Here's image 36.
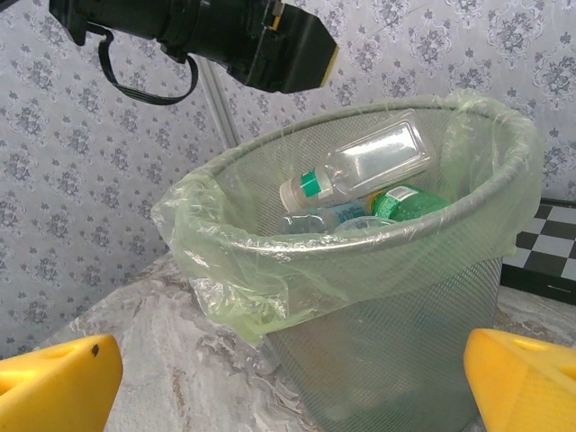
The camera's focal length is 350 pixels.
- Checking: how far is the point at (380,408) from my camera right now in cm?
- 28.5 centimeters
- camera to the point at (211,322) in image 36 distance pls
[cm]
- 57.5 centimeters
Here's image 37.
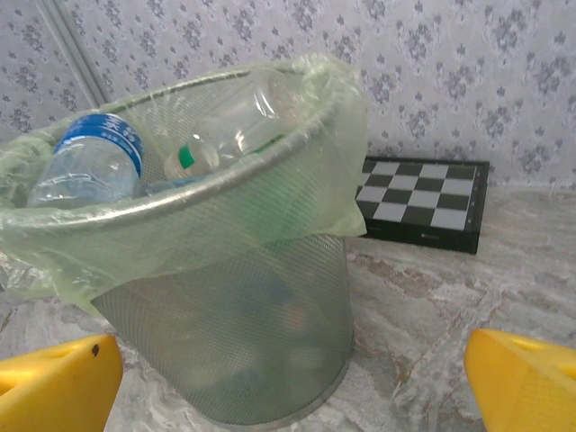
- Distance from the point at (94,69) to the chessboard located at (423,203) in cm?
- 77.7 centimeters
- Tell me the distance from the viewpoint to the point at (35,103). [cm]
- 72.7 centimeters
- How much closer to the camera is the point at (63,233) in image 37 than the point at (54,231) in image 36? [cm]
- 51.9 centimeters
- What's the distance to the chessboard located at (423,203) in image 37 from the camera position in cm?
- 51.1 centimeters
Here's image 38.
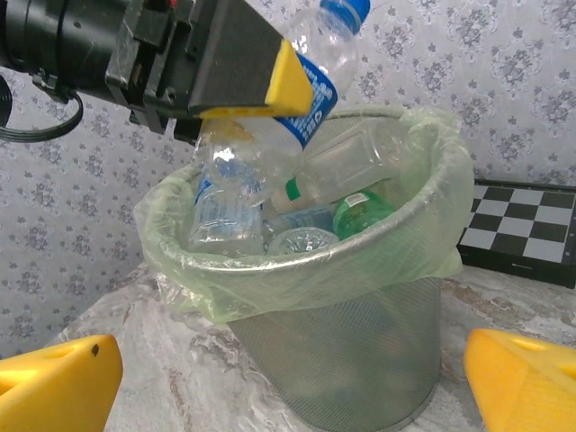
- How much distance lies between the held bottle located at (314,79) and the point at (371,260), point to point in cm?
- 11.3 centimeters
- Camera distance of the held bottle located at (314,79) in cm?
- 20.3 centimeters
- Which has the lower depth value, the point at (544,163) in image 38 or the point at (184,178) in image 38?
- the point at (184,178) in image 38
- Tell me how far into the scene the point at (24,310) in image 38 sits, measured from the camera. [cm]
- 68.0 centimeters
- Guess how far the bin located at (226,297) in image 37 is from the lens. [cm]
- 21.5 centimeters
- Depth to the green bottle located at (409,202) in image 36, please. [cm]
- 29.4 centimeters
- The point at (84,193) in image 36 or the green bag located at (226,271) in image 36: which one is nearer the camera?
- the green bag located at (226,271) in image 36
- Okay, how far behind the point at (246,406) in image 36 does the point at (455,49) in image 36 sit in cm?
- 10.9 centimeters
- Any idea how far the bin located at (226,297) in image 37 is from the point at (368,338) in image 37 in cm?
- 24.2 centimeters
